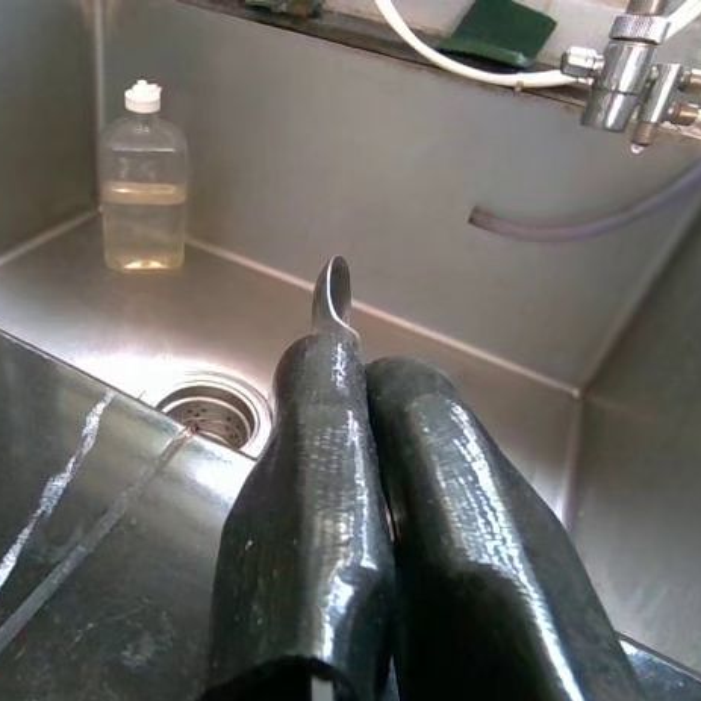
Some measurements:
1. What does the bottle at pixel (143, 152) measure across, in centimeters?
7.6 centimeters.
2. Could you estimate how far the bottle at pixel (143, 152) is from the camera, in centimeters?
51.0 centimeters.
